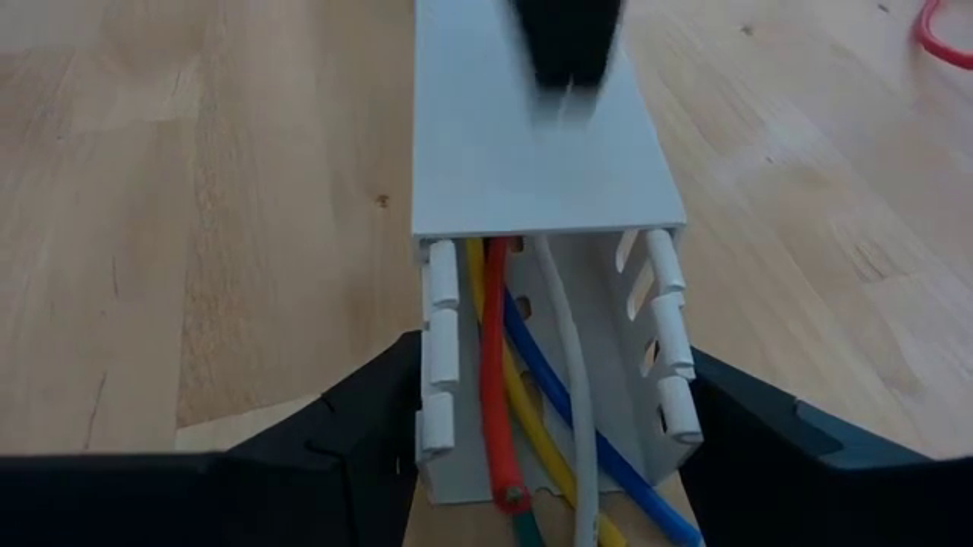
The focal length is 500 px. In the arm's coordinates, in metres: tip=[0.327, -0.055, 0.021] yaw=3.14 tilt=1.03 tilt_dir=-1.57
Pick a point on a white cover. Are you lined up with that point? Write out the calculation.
White cover: at (534, 139)
Going straight down, the gripper lands at: (538, 369)
Offset right in the picture: about -0.002 m
Offset up in the picture: about 0.029 m
Picture right, in the arm's axes = (cos(yaw), sin(yaw)) = (cos(3.14), sin(3.14)) = (-1.000, 0.002)
Picture up, in the arm's axes = (-sin(yaw), cos(yaw)) = (-0.002, -1.000)
Move = offset right * picture right + offset up * picture up = -0.002 * (-1.000, 0.002) + 0.029 * (-0.002, -1.000) = (0.002, -0.029) m
Goal = tip + move = (0.327, -0.055) + (0.002, -0.029) = (0.329, -0.084) m
Distance to move = sqrt(0.002^2 + (-0.029)^2) = 0.029 m
Lined up (within 0.02 m)? 0.029 >= 0.02, so no
